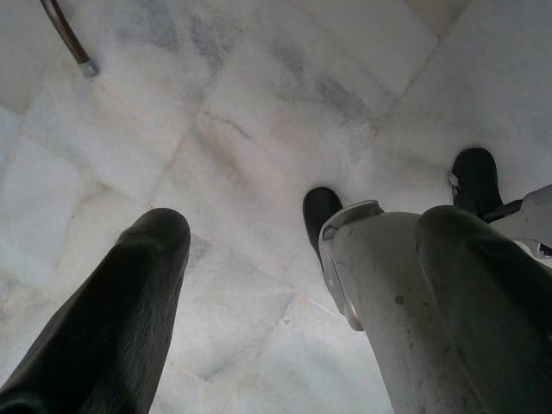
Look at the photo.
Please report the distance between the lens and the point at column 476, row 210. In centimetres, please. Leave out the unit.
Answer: 53.1
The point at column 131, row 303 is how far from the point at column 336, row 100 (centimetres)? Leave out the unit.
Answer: 55.5
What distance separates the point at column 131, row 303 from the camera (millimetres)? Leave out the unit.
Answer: 63
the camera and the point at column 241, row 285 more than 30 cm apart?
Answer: yep
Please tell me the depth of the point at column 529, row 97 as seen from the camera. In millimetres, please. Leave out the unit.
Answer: 557
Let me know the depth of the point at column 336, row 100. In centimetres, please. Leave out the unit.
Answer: 57.1
